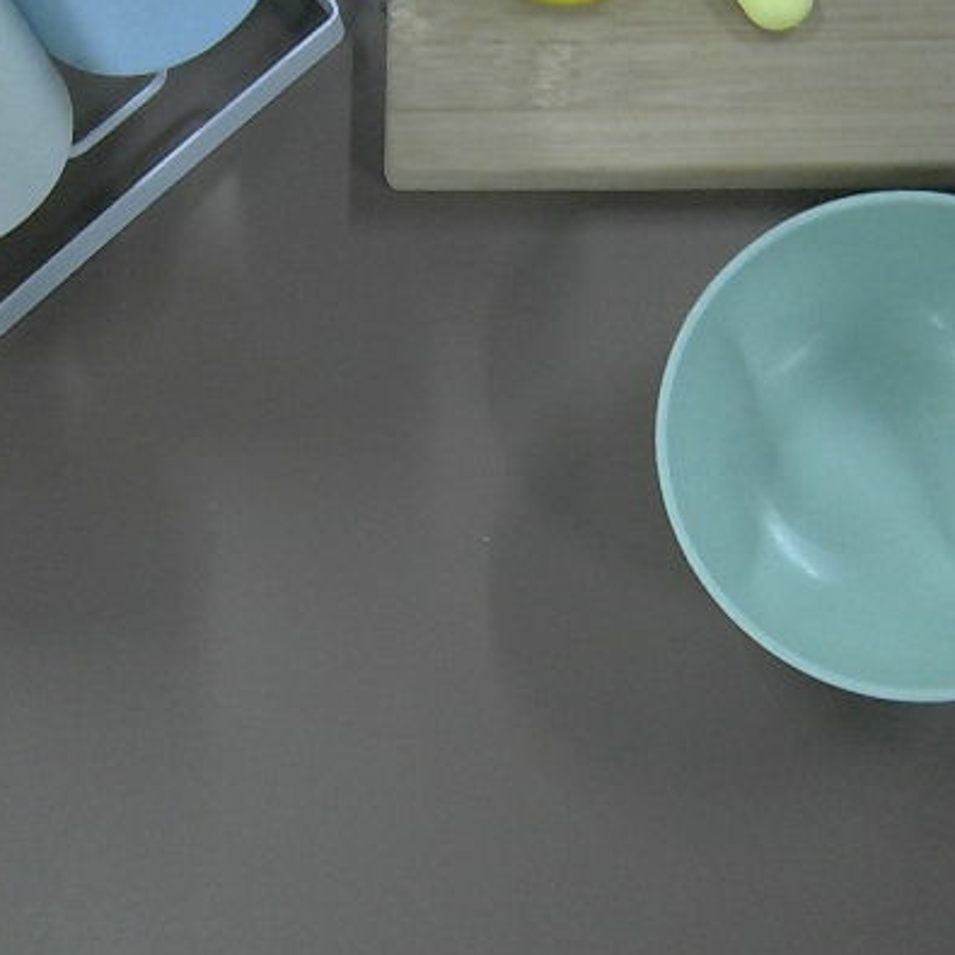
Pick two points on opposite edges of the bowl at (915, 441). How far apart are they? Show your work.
Physical size ≈ 13.7 cm
Edges: (915, 192), (915, 699)
Size in pixels = 699 - 192 = 507 px
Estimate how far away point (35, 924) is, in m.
0.36
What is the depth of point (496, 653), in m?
0.36
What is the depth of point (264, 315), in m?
0.37
